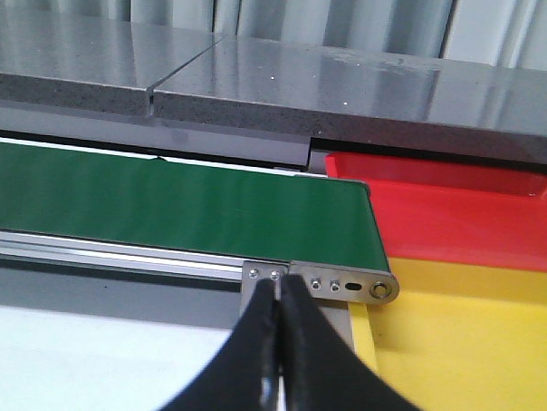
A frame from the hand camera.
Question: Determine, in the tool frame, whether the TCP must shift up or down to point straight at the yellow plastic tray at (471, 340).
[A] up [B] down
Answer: B

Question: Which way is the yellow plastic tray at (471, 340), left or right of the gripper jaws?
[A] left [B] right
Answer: B

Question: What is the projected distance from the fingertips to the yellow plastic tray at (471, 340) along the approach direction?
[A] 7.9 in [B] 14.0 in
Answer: A

